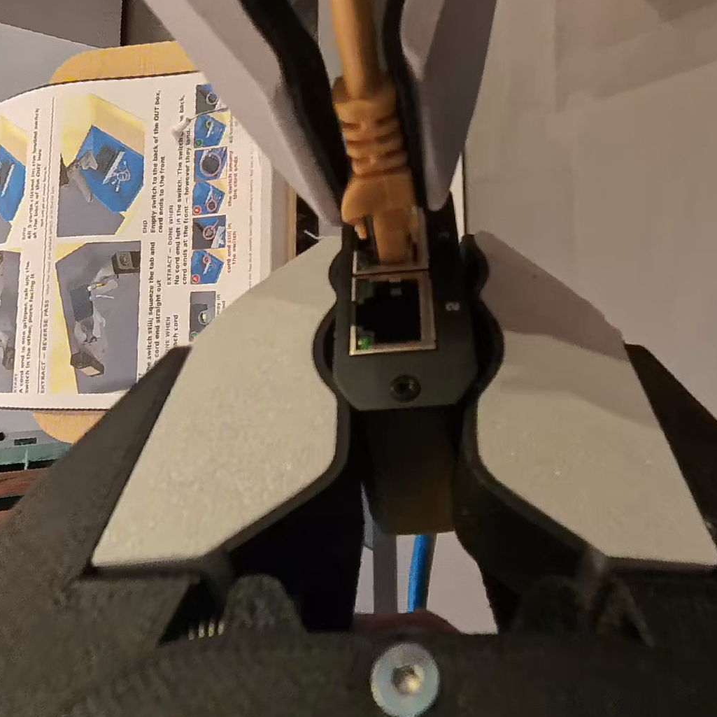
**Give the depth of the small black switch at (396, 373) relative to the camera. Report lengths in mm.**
82 mm

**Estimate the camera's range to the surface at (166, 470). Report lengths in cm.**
7.7 cm

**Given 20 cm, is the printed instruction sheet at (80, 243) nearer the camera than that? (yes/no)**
no

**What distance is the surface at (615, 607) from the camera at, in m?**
0.062 m

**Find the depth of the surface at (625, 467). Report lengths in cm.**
7.2 cm

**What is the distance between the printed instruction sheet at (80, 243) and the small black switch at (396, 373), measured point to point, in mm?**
492 mm

